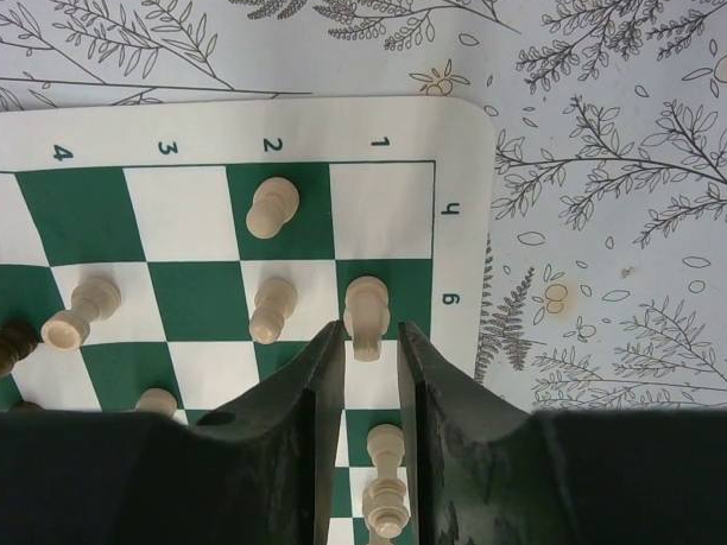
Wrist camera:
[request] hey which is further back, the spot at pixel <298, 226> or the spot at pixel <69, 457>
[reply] the spot at pixel <298, 226>
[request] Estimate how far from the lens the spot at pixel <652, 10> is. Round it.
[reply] roughly 14 centimeters
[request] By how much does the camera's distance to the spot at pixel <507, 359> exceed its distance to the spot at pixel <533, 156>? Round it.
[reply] roughly 4 centimeters
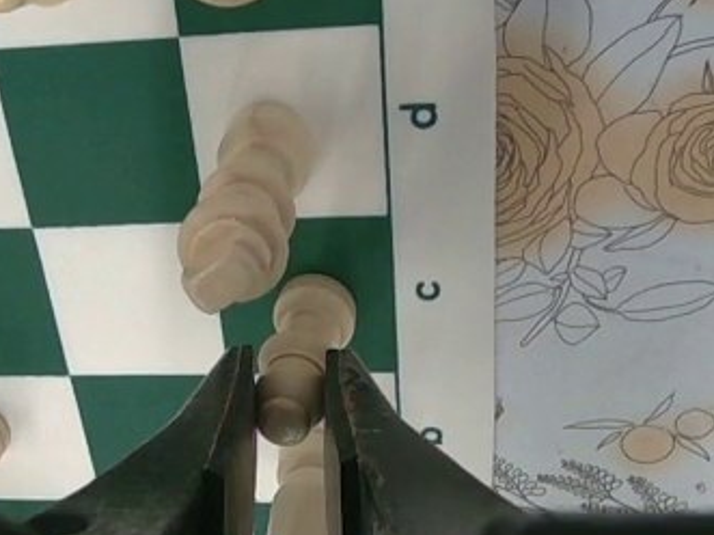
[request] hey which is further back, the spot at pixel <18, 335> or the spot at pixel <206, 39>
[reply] the spot at pixel <18, 335>
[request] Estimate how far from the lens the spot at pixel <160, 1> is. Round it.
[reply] roughly 15 centimeters
